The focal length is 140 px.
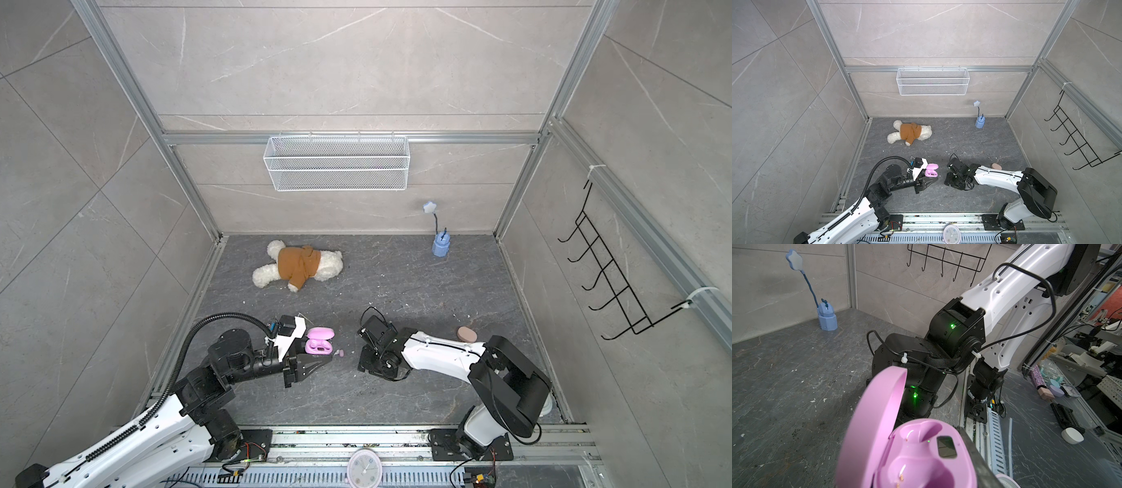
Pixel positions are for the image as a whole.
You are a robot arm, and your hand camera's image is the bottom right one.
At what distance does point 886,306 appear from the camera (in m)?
0.794

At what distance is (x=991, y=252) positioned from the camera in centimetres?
53.4

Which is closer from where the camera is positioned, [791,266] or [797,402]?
[797,402]

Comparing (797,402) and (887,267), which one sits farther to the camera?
(887,267)

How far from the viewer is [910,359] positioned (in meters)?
0.167

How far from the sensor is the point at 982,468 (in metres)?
0.059

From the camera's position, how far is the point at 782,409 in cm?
31.2

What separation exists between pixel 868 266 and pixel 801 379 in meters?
0.610

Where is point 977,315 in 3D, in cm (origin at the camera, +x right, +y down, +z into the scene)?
(7.0, -5.7, 19.0)

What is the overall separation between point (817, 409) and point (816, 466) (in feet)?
0.392

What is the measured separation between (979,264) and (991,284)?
446 mm

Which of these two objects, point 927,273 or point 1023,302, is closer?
point 1023,302

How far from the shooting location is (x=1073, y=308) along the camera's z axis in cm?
52.1

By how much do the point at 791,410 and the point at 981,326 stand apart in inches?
17.19

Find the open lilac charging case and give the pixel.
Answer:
(921, 456)

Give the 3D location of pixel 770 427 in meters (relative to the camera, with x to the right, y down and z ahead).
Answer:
(-0.323, 0.131, 0.282)

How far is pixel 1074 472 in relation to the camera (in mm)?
373

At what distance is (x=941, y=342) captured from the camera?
0.710 ft
